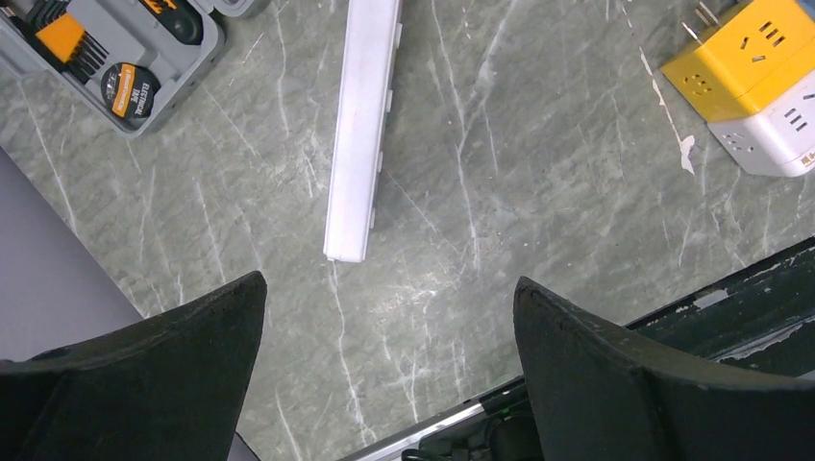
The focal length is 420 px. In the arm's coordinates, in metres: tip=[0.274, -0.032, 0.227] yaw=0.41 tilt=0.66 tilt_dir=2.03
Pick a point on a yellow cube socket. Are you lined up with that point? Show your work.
Yellow cube socket: at (748, 58)
Going straight down, the gripper lands at: (409, 196)
Error right in the picture ≈ 0.219 m
Error up in the picture ≈ 0.103 m
Picture right, in the arm's axes = (cos(yaw), sin(yaw)) = (cos(0.41), sin(0.41)) = (0.917, 0.399)
Picture up, in the arm's axes = (-sin(yaw), cos(yaw)) = (-0.399, 0.917)
Move = error right × picture right + error up × picture up = 0.219 × (0.917, 0.399) + 0.103 × (-0.399, 0.917) = (0.160, 0.182) m
New position = tip + move = (0.274, -0.032) + (0.160, 0.182) = (0.434, 0.150) m
Length of the move = √(0.160² + 0.182²) = 0.242 m
Lined up (within 0.02 m)? 0.242 ≥ 0.02, so no
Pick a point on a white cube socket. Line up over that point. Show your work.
White cube socket: at (768, 139)
Going straight down, the gripper lands at: (409, 196)
Error right in the picture ≈ 0.249 m
Error up in the picture ≈ 0.052 m
Picture right, in the arm's axes = (cos(yaw), sin(yaw)) = (cos(0.41), sin(0.41)) = (0.917, 0.399)
Picture up, in the arm's axes = (-sin(yaw), cos(yaw)) = (-0.399, 0.917)
Move = error right × picture right + error up × picture up = 0.249 × (0.917, 0.399) + 0.052 × (-0.399, 0.917) = (0.208, 0.147) m
New position = tip + move = (0.274, -0.032) + (0.208, 0.147) = (0.482, 0.115) m
Length of the move = √(0.208² + 0.147²) = 0.255 m
Already lined up (within 0.02 m)? 0.255 ≥ 0.02, so no
